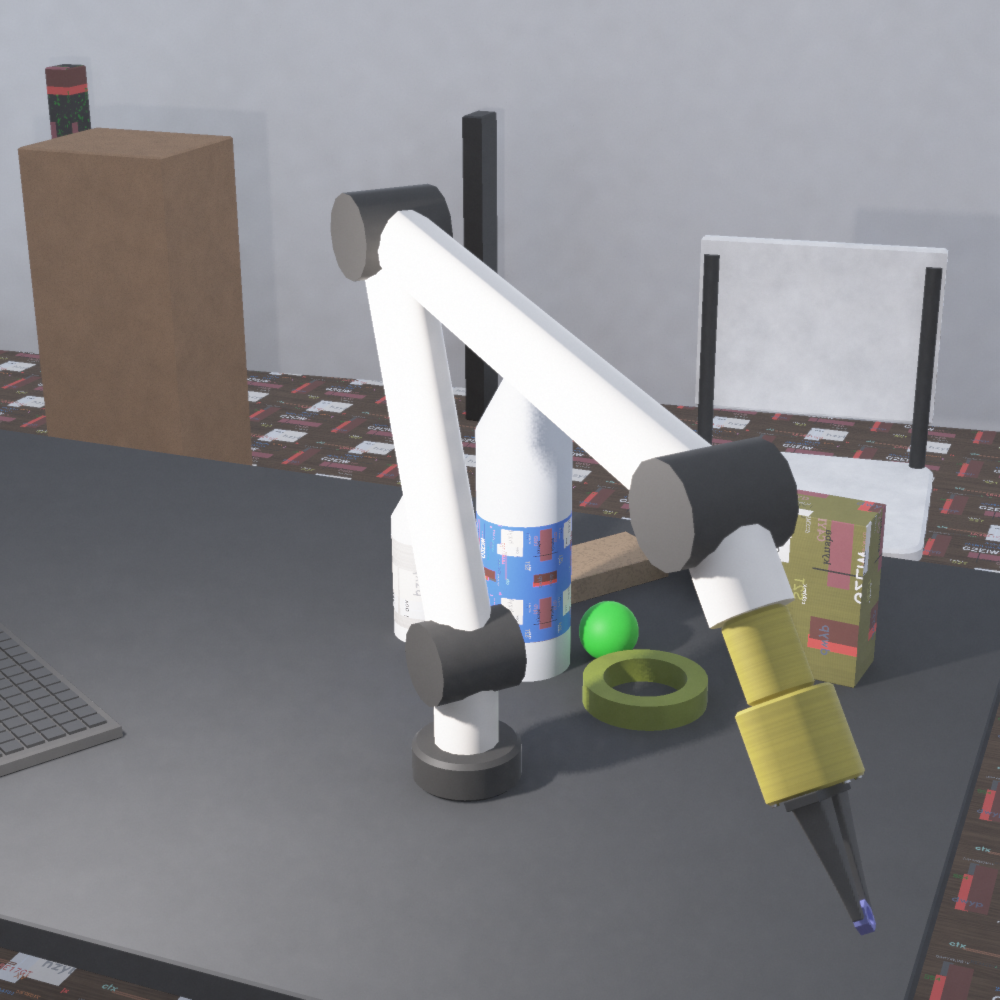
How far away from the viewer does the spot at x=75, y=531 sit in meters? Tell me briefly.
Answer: 1.94 m from the camera.
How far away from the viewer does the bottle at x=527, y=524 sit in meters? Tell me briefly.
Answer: 1.54 m from the camera.
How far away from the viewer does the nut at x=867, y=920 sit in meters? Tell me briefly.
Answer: 0.97 m from the camera.
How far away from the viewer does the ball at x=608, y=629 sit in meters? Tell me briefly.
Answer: 1.60 m from the camera.
